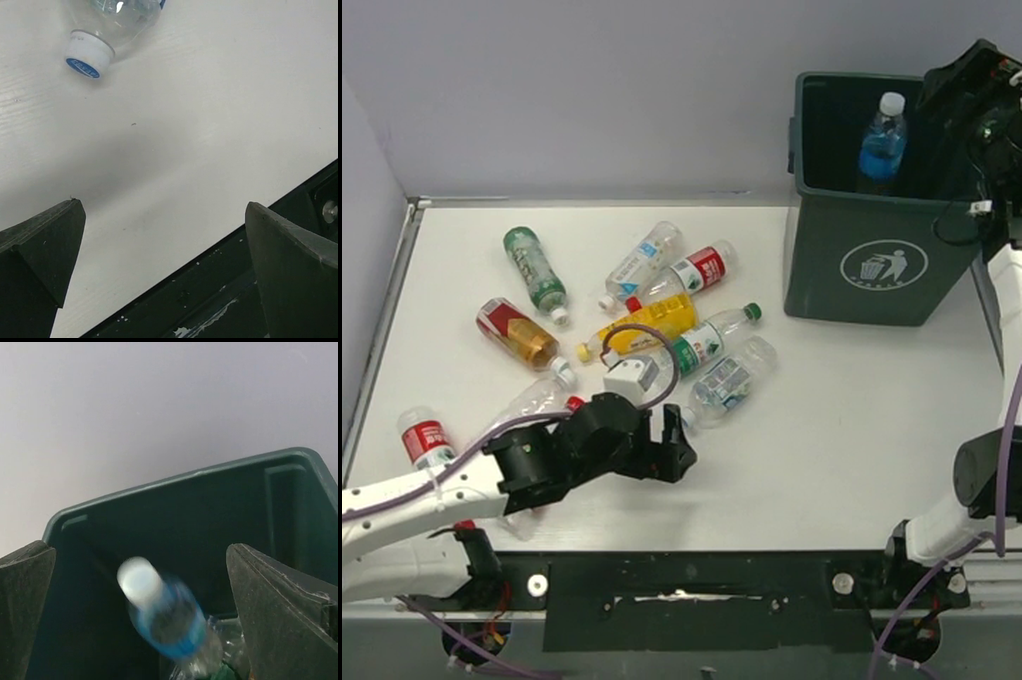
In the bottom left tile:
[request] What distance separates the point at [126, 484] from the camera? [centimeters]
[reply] Around 47.9 centimeters.
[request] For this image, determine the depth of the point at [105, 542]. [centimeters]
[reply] Around 41.0 centimeters.
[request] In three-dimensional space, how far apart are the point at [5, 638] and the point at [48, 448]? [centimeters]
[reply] Around 37.0 centimeters.
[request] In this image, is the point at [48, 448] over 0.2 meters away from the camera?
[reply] Yep.
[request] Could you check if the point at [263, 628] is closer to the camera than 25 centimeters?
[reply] Yep.
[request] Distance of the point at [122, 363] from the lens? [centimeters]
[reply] Around 36.0 centimeters.
